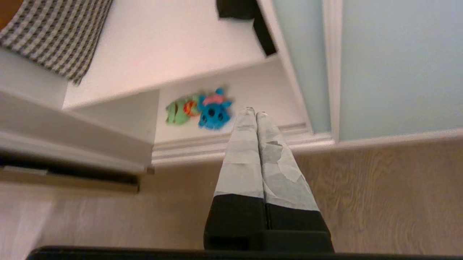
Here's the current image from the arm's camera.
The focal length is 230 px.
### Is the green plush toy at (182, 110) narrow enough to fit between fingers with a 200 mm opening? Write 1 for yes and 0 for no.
1

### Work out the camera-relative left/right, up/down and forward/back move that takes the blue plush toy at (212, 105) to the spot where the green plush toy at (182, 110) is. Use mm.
left 148 mm, down 17 mm, forward 72 mm

